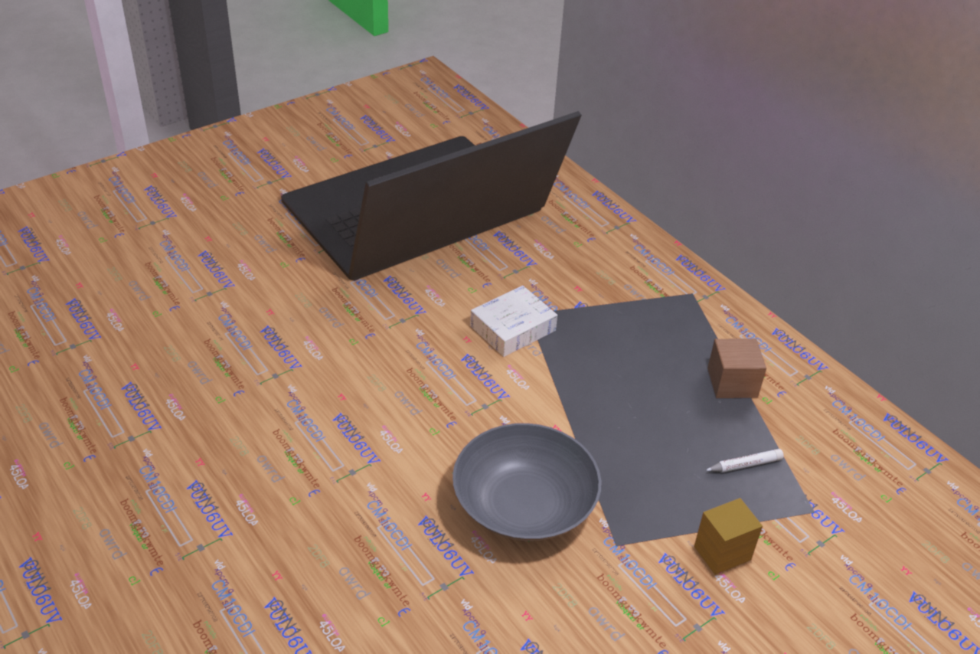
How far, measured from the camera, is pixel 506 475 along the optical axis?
4.120ft

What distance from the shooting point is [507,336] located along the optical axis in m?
1.391

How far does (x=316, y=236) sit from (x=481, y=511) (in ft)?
1.750

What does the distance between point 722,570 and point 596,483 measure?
162 mm

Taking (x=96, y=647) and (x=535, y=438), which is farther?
(x=535, y=438)

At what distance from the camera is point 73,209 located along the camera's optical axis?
1596 millimetres

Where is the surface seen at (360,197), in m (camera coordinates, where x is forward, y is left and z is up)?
(1.626, 0.191, 0.190)

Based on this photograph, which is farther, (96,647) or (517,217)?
(517,217)

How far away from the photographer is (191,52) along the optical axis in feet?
10.405

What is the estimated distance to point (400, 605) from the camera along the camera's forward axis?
112.9 cm

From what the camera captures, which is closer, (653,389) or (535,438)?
(535,438)

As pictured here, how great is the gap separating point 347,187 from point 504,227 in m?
0.245

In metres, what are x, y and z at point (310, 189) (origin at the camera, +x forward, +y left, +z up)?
(1.636, 0.266, 0.204)

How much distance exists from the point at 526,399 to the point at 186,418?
40.7cm

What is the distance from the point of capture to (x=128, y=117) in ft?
8.065

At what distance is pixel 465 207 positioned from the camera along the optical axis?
1506mm

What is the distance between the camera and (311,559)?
3.826ft
